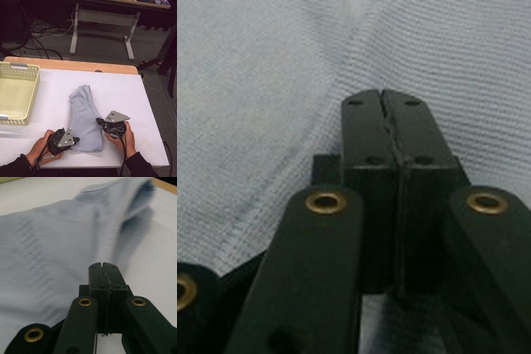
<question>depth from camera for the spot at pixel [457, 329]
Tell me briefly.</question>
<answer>That's 7.8 cm.</answer>
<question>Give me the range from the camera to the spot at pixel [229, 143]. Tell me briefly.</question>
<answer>Around 11.0 cm.</answer>
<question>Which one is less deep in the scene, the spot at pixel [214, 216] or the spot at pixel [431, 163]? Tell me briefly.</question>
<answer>Going with the spot at pixel [431, 163].</answer>
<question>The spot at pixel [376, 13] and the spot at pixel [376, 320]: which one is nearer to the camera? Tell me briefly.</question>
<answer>The spot at pixel [376, 320], it seems.</answer>
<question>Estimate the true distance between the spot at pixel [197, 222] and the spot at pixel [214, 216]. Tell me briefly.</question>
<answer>About 0.4 cm.</answer>
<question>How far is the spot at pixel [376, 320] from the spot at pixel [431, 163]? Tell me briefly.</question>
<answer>About 3.3 cm, straight-line.</answer>
